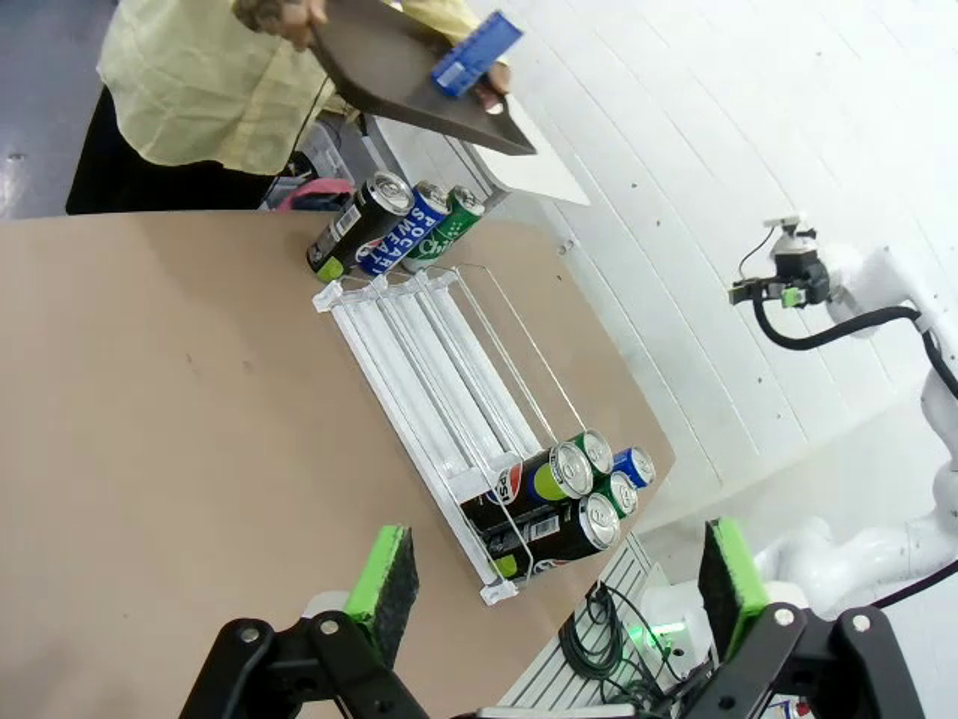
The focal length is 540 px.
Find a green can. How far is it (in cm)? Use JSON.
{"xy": [467, 210], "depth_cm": 64.6}
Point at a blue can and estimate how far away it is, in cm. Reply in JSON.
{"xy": [430, 208], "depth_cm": 58.7}
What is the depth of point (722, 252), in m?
1.771
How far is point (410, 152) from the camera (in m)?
2.468
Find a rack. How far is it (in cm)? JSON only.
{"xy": [454, 393], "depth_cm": 65.5}
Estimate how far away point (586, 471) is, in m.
0.504
